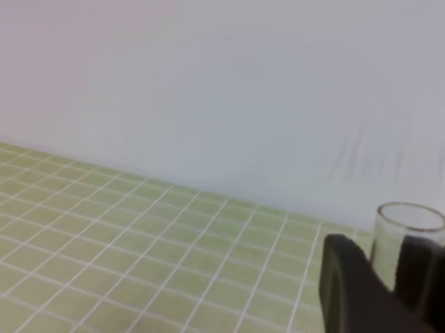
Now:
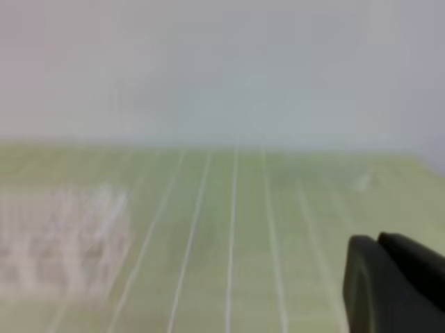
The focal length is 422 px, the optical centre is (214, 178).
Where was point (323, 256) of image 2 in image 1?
out of view
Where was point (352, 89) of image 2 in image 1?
out of view
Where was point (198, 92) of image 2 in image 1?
out of view
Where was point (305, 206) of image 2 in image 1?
out of view
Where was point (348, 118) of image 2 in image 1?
out of view
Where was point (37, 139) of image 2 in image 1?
[231, 200]
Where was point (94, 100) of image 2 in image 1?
[314, 171]
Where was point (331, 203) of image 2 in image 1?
out of view
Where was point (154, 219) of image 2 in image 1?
out of view
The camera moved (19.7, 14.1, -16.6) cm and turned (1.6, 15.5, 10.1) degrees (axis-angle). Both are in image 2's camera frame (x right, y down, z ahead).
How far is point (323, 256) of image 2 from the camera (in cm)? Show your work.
In image 1: out of view, so can't triangulate
Depth by eye: about 46.8 cm
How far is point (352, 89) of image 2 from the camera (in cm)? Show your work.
In image 1: out of view, so can't triangulate
Depth by eye: about 75.4 cm
